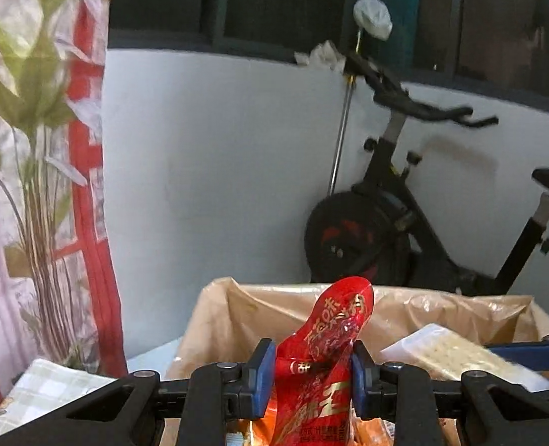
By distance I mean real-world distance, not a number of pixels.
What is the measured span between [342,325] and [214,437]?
0.089m

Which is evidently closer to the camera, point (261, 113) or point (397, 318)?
point (397, 318)

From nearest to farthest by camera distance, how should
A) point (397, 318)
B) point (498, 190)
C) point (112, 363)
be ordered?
point (397, 318), point (112, 363), point (498, 190)

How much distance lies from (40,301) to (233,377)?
0.558 meters

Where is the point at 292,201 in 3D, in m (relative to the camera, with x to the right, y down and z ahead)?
(0.071, -0.089, 1.526)

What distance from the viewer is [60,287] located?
0.566m

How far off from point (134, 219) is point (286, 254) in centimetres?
71.8

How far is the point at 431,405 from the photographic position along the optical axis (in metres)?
0.073

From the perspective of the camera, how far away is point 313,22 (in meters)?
1.486

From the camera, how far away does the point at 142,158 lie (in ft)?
3.386

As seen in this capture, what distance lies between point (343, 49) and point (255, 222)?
0.908 meters

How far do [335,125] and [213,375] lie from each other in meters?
1.593

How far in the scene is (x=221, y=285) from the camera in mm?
299

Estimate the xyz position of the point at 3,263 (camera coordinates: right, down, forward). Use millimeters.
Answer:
(-382, 44, 426)

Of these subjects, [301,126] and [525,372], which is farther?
[301,126]

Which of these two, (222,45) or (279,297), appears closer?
(279,297)

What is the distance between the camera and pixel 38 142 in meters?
0.477

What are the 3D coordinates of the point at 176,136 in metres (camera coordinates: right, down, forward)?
(-0.298, -0.264, 1.096)

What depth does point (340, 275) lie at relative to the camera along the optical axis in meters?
1.444

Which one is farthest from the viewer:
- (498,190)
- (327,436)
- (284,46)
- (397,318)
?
(284,46)

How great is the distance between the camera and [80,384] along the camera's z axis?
0.437 m

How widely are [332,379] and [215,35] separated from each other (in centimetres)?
129.7

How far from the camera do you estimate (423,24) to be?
143.4 centimetres
